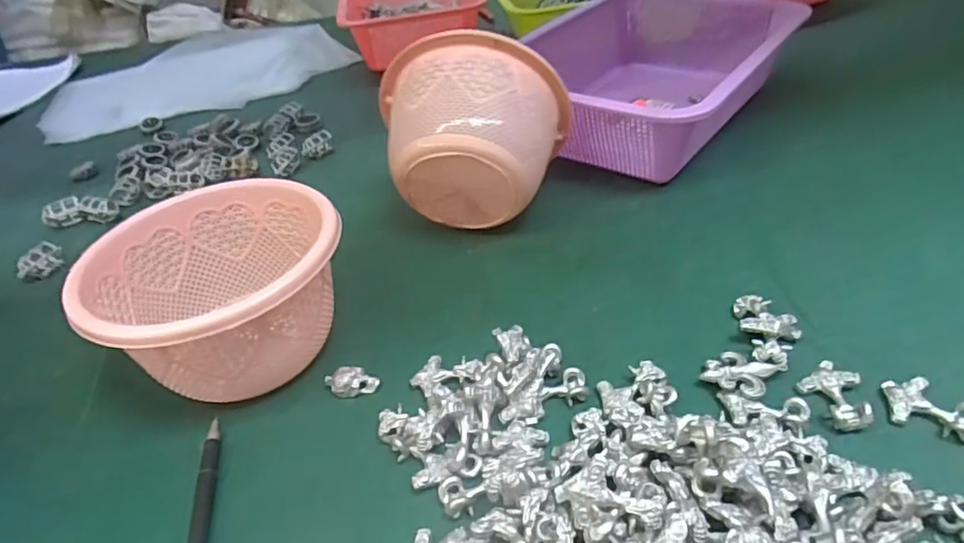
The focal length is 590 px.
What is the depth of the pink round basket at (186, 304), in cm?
37.5
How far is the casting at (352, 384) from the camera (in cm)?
35.6
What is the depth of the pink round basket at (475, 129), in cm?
45.2
